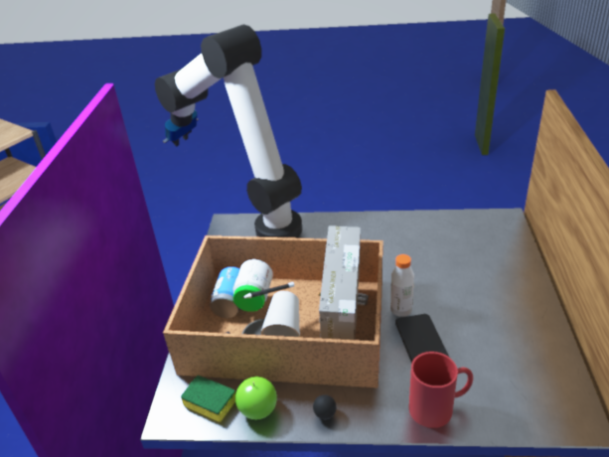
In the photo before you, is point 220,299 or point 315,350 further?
point 220,299

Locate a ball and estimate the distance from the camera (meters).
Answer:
[324,406], 1.046 meters

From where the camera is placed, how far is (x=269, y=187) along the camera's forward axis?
4.606ft

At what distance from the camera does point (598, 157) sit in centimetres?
111.7

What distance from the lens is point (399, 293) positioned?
4.023ft

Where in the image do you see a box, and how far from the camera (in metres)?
[340, 284], 1.103 metres

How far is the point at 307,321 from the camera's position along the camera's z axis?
49.89 inches

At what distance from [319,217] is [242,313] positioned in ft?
1.296

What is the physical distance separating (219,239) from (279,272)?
0.160 m

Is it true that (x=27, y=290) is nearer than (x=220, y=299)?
Yes

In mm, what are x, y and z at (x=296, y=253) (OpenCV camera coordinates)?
(-18, 57, 1331)

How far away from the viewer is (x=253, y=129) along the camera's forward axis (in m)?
1.365

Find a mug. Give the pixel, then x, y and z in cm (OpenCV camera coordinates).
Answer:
(430, 398), at (21.2, 28.7, 99.6)

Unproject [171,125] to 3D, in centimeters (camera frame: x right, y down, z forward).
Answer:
(-36.5, -28.2, 161.5)

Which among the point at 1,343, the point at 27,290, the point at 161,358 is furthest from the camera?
the point at 161,358

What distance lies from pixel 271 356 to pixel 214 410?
14.2 centimetres

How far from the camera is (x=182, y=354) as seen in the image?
1.136 m

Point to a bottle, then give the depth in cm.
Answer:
[401,286], 121.4 cm

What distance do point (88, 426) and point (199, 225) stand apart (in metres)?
1.740

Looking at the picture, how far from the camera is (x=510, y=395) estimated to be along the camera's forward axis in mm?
1085

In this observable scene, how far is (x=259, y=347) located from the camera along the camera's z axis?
1.094 meters
